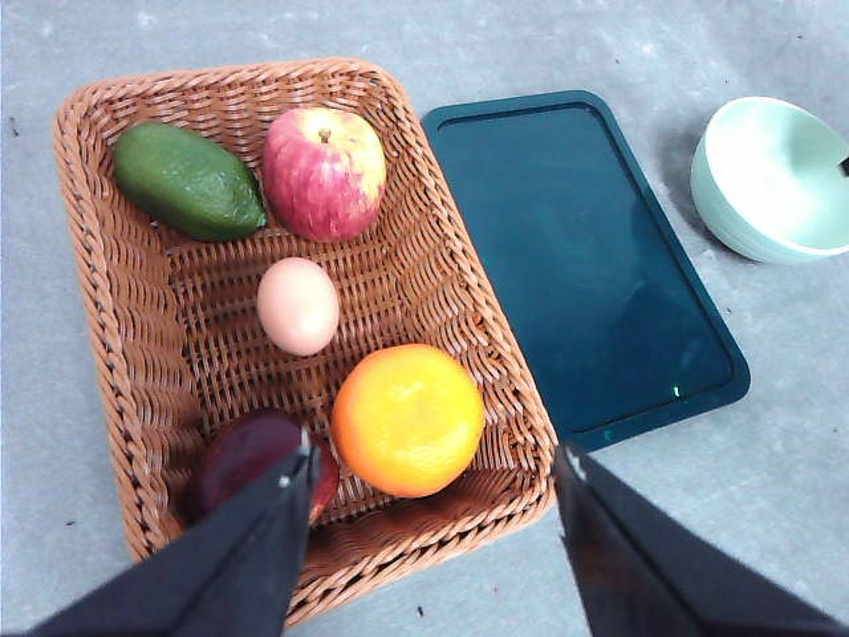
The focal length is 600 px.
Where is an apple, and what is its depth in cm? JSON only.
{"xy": [323, 153], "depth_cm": 32.4}
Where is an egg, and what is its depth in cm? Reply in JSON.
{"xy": [296, 295], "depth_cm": 32.2}
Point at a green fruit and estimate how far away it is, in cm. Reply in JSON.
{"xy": [175, 173], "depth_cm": 32.2}
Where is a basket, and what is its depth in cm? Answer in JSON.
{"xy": [187, 361], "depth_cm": 33.4}
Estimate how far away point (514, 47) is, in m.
0.513
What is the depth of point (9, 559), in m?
0.289
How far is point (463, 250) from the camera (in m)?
0.344
